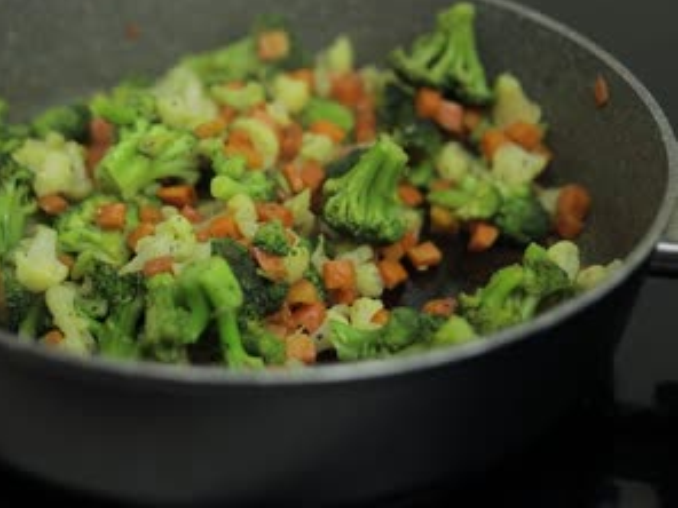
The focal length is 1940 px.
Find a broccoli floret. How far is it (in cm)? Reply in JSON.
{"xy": [516, 291], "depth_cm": 57.2}
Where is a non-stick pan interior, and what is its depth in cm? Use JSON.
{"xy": [324, 8], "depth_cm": 70.2}
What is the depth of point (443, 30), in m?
0.666
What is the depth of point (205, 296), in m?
0.541
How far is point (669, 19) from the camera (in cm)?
75.8
